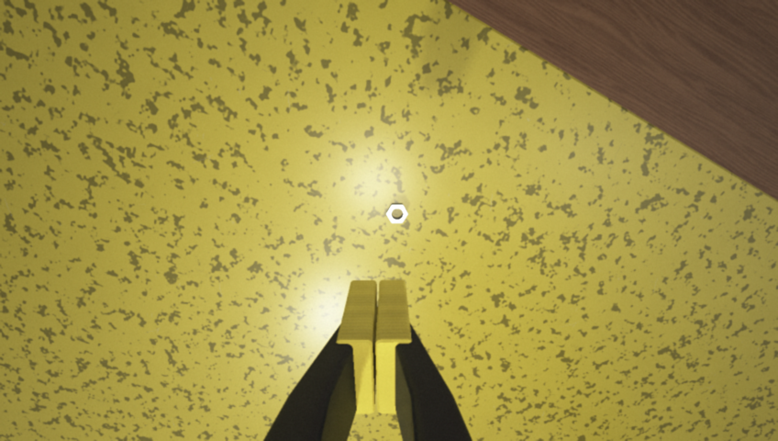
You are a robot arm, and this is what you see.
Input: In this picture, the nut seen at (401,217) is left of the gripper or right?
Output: Right.
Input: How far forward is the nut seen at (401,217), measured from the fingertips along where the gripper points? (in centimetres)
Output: Around 10.2 cm.
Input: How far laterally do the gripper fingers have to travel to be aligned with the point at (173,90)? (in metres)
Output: 0.133 m to the left.
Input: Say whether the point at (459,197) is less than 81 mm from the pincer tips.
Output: No.
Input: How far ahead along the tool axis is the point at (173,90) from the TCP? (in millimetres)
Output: Around 107 mm.
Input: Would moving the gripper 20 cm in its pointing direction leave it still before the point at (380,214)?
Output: No.
